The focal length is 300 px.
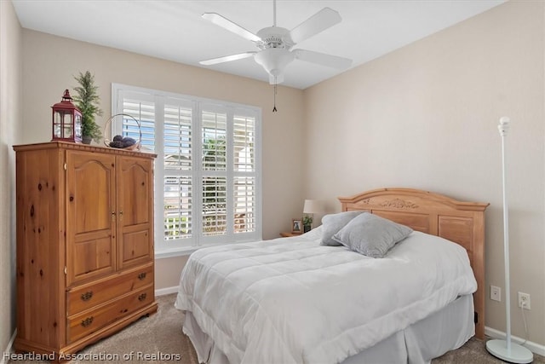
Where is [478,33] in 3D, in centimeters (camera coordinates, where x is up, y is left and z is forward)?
(133, -184, 272)

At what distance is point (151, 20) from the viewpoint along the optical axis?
2779mm

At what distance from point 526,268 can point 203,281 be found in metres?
2.55

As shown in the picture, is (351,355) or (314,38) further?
(314,38)

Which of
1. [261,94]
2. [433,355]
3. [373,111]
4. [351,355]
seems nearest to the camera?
[351,355]

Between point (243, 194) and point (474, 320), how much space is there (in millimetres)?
2858

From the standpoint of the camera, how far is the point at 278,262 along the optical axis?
2.26m

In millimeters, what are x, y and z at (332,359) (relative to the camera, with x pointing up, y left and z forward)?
(-896, -304, 1533)

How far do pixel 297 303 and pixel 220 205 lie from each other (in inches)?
102

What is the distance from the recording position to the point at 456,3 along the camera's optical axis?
2.53 metres

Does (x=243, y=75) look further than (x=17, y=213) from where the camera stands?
Yes

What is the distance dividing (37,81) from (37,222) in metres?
1.52

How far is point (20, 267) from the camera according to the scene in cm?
239

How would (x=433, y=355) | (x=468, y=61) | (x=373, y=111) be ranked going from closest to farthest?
(x=433, y=355)
(x=468, y=61)
(x=373, y=111)

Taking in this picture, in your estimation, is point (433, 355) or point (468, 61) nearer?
point (433, 355)

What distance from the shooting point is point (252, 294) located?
67.8 inches

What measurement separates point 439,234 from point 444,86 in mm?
1441

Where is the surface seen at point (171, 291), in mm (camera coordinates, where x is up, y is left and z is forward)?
(-1315, 1217, 3654)

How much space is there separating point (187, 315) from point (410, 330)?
1729 mm

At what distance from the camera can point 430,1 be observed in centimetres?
248

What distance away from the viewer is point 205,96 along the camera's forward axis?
3.93 m

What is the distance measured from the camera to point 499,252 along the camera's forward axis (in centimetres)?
256

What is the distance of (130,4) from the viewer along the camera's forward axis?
2.53 metres
